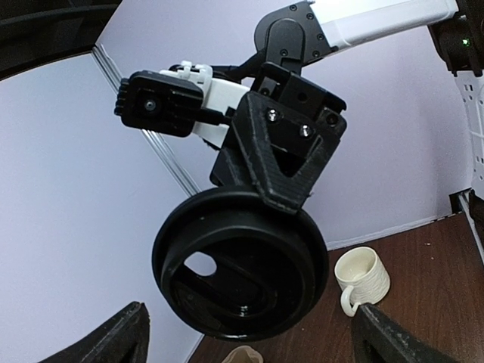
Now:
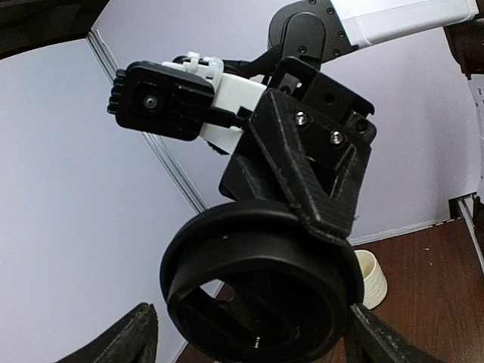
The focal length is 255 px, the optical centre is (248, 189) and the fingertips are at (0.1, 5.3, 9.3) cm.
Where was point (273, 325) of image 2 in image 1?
[253, 292]
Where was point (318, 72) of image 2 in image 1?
[292, 74]
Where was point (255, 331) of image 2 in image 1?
[239, 300]
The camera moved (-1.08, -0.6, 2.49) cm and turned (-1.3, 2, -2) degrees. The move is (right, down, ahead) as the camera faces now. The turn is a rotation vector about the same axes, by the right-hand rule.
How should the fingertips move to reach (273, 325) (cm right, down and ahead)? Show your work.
In image 1: (253, 292)
Lens distortion: too large to triangulate
Depth: about 8.9 cm
Right of the camera: about 0.9 cm
Down from the camera: about 5.3 cm
From the fingertips = (right, down, depth) - fingertips = (0.9, 5.3, 8.9) - (0.1, 5.3, 9.3) = (0.8, 0.0, -0.4) cm
If I closed now, would that point be between the fingertips? yes
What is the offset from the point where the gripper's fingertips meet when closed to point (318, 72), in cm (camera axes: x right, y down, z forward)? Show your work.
In image 1: (292, 74)
Lens distortion: too large to triangulate
Depth: about 13.2 cm
Right of the camera: about 4.0 cm
Down from the camera: about -6.7 cm
From the fingertips = (right, down, depth) - fingertips = (4.0, -6.7, 13.2) - (0.1, 5.3, 9.3) = (3.9, -12.0, 3.9) cm
If I closed now, would that point be between the fingertips? no
